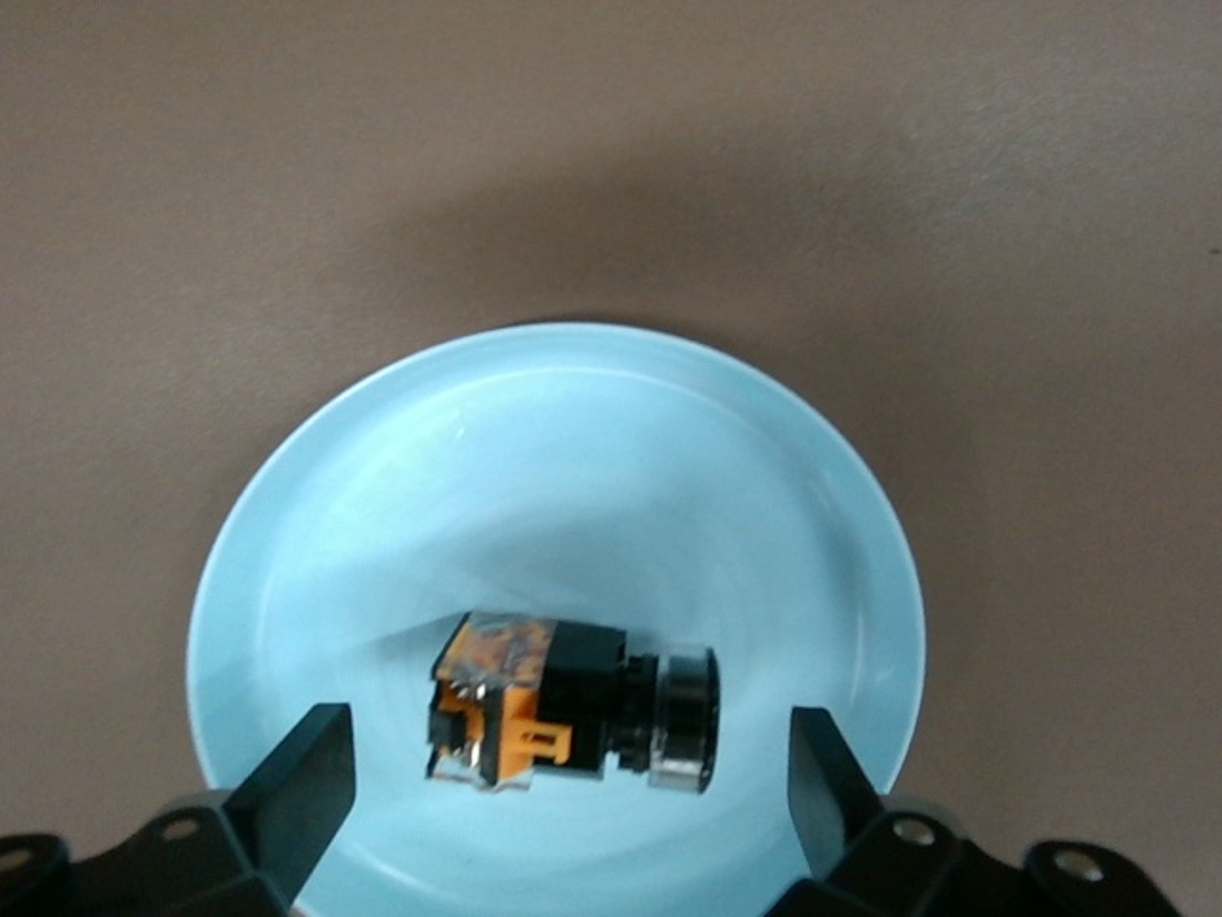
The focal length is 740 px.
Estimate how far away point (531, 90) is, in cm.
17.1
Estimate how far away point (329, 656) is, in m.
0.19
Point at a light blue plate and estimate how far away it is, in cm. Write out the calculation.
Location: (625, 478)
Opposite edges: (193, 620), (921, 620)
Size in the image = 921 - 193 = 728 px
True size ≈ 17.9 cm
Depth = focal length × true size / size in the image = 740 × 17.9 / 728 = 18.2 cm
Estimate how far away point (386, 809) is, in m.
0.20
